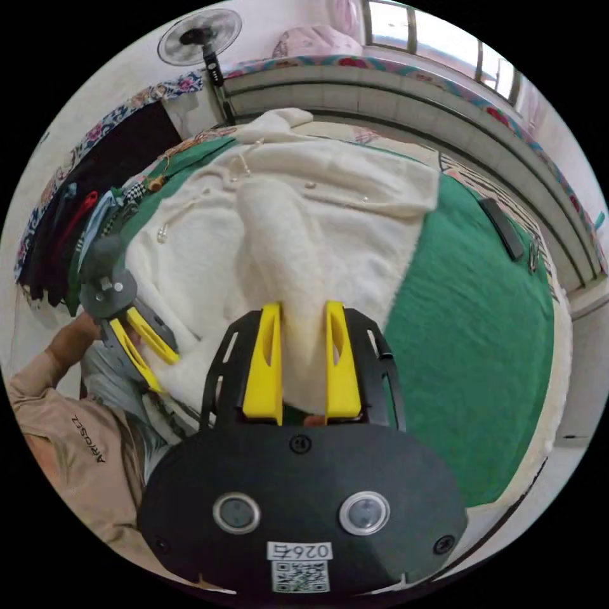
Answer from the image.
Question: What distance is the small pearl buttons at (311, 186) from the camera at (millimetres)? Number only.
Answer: 341

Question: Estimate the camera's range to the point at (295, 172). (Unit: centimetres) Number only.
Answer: 36.1

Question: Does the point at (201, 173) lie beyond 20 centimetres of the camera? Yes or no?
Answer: yes

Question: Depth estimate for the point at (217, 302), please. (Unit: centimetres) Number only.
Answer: 29.1

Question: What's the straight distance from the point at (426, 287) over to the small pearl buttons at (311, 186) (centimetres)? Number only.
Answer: 31.7

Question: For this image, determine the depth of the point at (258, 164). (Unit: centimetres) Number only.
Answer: 38.4

